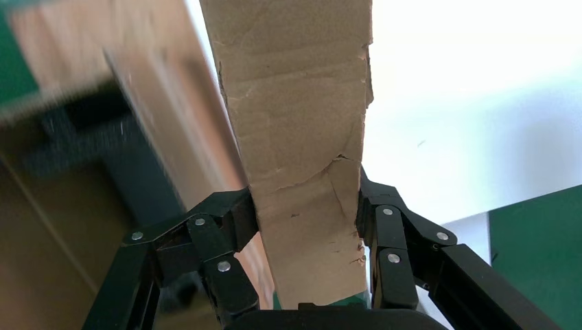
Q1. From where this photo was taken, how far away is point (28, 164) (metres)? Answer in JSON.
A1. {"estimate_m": 0.440}

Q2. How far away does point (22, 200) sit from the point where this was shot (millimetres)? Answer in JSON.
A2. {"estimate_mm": 424}

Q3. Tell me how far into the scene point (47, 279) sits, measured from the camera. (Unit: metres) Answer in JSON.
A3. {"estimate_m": 0.431}

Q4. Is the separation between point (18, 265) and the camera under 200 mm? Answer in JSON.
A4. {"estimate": false}

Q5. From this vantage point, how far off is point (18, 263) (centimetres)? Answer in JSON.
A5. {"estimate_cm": 39.8}

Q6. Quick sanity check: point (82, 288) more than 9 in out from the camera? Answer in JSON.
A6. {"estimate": true}

